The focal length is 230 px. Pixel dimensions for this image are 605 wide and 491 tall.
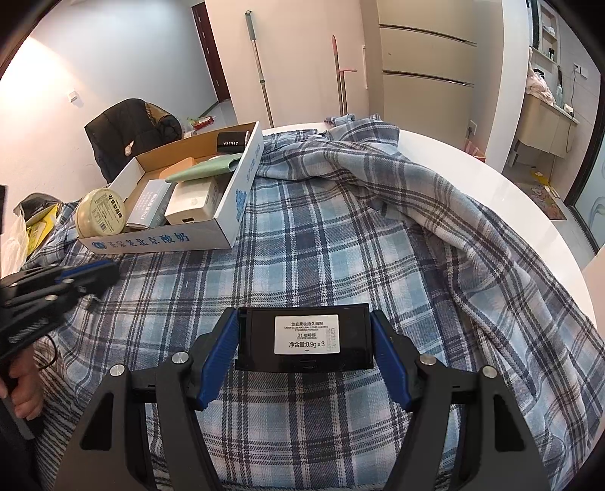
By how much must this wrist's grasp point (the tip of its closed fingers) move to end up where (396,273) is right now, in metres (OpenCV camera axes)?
(0.069, -0.021, 0.032)

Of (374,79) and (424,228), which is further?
(374,79)

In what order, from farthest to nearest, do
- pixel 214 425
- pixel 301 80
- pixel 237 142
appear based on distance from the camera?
1. pixel 301 80
2. pixel 237 142
3. pixel 214 425

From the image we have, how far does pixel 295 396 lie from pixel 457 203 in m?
0.164

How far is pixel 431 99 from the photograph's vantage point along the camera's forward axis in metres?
0.838

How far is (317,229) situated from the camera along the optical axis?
19.9 centimetres

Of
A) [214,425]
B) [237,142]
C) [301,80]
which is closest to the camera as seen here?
[214,425]

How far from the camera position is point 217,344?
84 millimetres

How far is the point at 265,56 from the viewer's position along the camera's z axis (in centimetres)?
106.1

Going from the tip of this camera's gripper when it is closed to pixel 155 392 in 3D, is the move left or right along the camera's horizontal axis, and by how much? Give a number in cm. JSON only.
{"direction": "left", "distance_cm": 5.2}

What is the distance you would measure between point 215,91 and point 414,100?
384.6 centimetres

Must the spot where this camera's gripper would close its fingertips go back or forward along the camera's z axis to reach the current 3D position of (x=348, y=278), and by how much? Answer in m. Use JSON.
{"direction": "forward", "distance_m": 0.036}

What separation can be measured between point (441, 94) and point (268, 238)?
1218 mm

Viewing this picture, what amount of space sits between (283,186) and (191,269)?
130mm

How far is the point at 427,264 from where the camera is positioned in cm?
15.8

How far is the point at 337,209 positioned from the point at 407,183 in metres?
0.069

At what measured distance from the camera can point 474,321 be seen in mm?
117

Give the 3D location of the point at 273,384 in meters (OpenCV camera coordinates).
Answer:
(-0.017, 0.081, 0.126)

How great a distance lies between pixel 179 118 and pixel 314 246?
3.307 meters

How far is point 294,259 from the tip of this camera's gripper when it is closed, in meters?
0.062

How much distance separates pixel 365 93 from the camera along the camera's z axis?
1226 millimetres

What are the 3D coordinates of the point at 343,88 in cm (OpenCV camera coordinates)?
(23.7, -92.2, 106.0)

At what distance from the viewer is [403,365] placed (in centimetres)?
7.0

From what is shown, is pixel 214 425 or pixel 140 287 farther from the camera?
pixel 140 287

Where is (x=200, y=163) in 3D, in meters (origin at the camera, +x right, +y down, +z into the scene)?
(-0.108, -0.096, 0.221)

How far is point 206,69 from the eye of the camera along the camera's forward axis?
2838mm

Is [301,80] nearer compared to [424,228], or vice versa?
[424,228]
